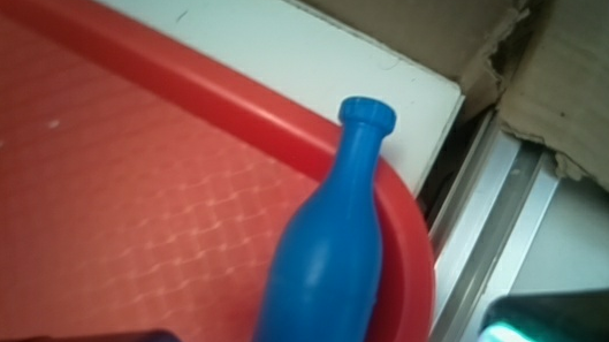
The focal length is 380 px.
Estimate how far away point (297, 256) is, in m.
0.104
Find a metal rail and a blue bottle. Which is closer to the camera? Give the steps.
Metal rail: at (479, 283), depth ≈ 13.0 cm
Blue bottle: at (318, 308), depth ≈ 10.1 cm
Compare the depths: 10.1 < 13.0
Closer: blue bottle
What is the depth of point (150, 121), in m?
0.135
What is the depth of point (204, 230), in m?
0.134
